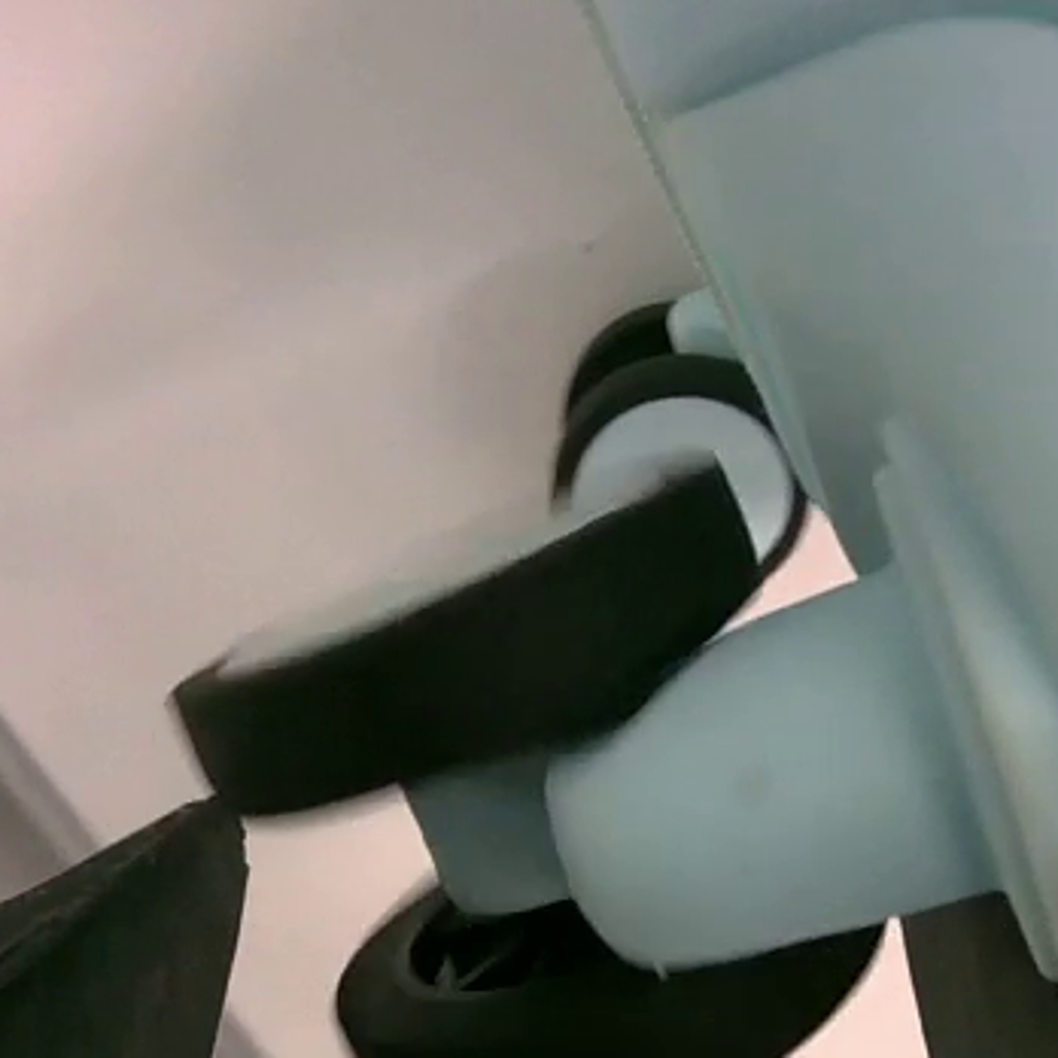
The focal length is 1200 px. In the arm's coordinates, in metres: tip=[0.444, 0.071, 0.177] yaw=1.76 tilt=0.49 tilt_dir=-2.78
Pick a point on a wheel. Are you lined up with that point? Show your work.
Wheel: pixel (667, 408)
Where the gripper would land: (658, 515)
Offset right in the image ≈ 0.006 m
Offset up in the image ≈ 0.035 m
Image right, in the arm's axes = (cos(yaw), sin(yaw)) = (cos(1.76), sin(1.76)) = (-0.188, 0.982)
Image up, in the arm's axes = (-sin(yaw), cos(yaw)) = (-0.982, -0.188)
Move = offset right * image right + offset up * image up = 0.006 * (-0.188, 0.982) + 0.035 * (-0.982, -0.188) = (-0.035, -0.001) m
New position = tip + move = (0.444, 0.071) + (-0.035, -0.001) = (0.409, 0.070) m
Length of the move = sqrt((-0.035)^2 + (-0.001)^2) = 0.035 m
Lined up (within 0.02 m)? 0.035 >= 0.02, so no
